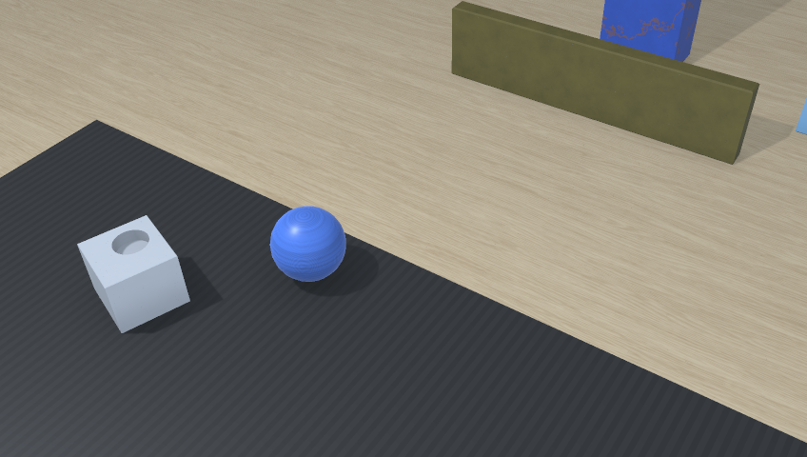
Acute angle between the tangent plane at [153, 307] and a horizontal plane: 90 deg
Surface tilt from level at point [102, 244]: 0 deg
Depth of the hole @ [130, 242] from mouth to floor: 1.2 centimeters
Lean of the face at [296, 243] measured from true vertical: 42 deg
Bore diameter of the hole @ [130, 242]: 3.2 centimeters
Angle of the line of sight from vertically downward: 49 deg
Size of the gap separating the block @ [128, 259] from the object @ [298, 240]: 7.7 centimeters
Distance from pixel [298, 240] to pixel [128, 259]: 14.2 centimeters
